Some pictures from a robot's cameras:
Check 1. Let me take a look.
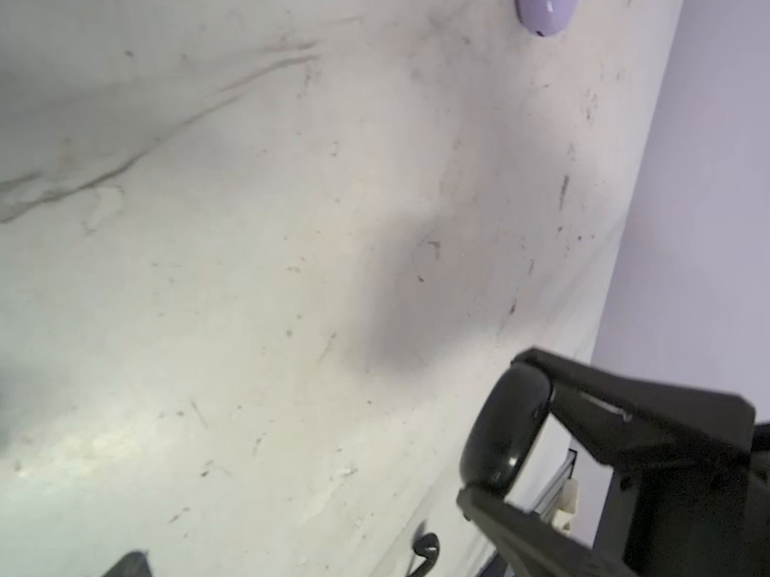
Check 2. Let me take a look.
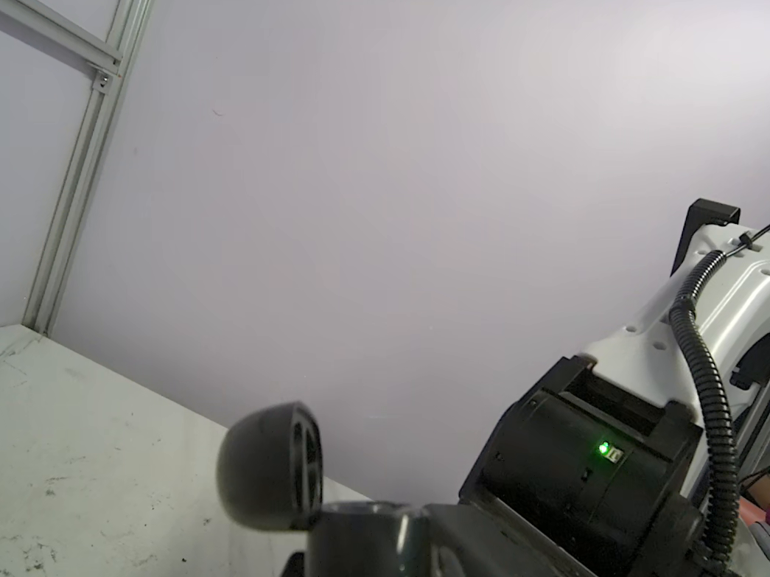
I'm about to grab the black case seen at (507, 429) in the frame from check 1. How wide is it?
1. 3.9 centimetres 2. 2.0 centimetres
2.
